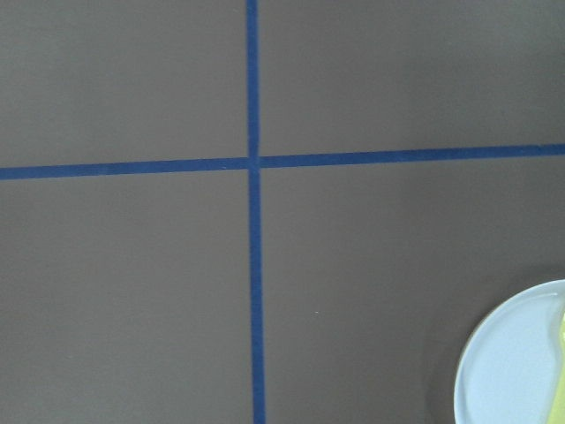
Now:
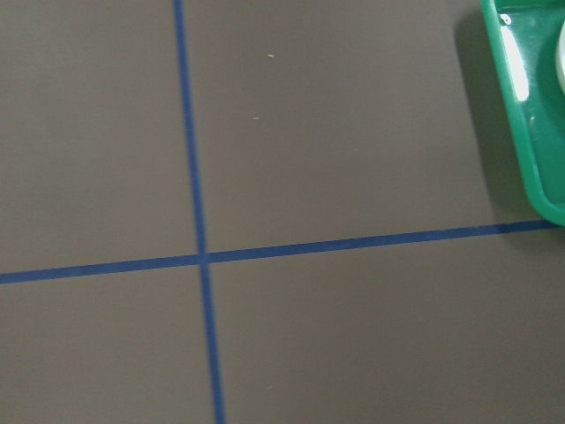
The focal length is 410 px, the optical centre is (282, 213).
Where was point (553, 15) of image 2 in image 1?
out of view
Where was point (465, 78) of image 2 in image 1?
out of view
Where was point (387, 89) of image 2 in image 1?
out of view
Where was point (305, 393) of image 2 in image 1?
[412, 298]
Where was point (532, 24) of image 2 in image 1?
out of view
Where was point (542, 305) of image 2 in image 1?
out of view
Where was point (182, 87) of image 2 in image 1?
out of view
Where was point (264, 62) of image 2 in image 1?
out of view
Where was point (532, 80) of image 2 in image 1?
out of view
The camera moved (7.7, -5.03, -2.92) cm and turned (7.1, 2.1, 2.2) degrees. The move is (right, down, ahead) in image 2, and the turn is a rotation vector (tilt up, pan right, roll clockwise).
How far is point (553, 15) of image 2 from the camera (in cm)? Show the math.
Same point in image 1: out of view, so can't triangulate
Depth by eye ~ 41.5 cm
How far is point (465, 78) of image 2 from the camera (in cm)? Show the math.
Same point in image 1: out of view, so can't triangulate
Depth by eye ~ 40.8 cm
